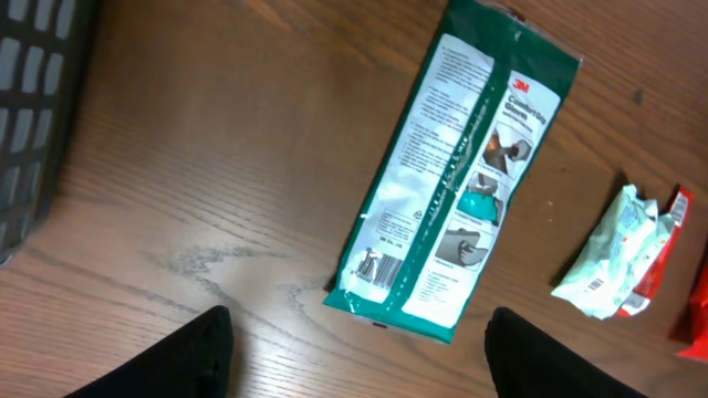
<question>In pixel coordinates, is x of the barcode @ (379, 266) minus x of the red packet @ (643, 294) positive or negative?</question>
<answer>negative</answer>
<question>If the photo were cut along a vertical line running between the red packet @ (643, 294) and the barcode, which piece would hold the barcode, the right or left one?</question>
<answer>left</answer>
